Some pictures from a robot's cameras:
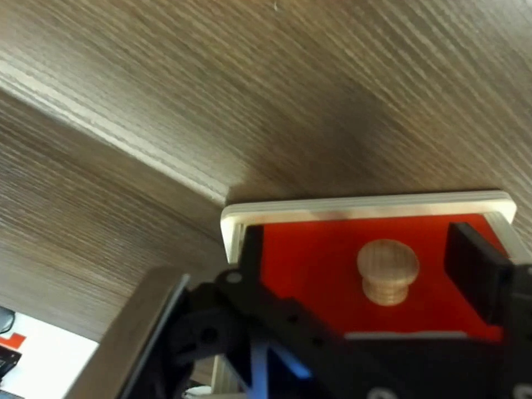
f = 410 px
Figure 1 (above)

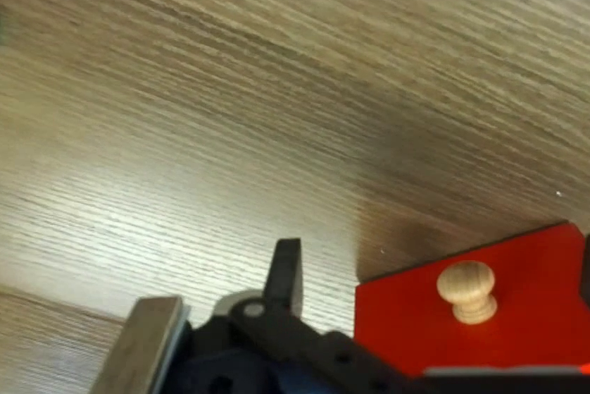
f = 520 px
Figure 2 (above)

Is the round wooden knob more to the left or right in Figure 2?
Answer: Right
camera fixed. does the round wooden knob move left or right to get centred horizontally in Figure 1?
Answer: Left
